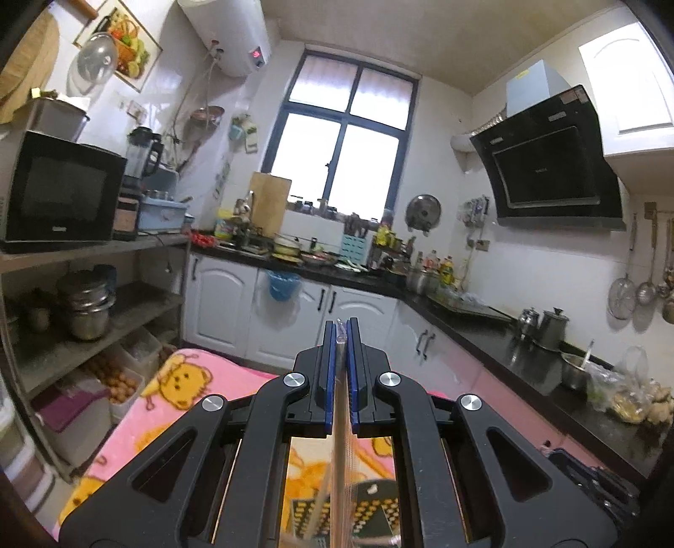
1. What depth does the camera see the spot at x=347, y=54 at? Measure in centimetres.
182.5
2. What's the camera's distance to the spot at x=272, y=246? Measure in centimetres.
174.9
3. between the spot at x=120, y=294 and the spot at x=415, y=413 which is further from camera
spot at x=120, y=294
